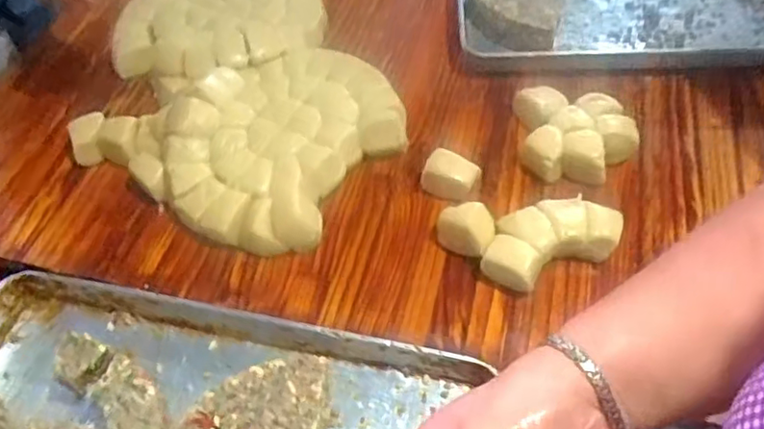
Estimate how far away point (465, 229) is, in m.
0.677
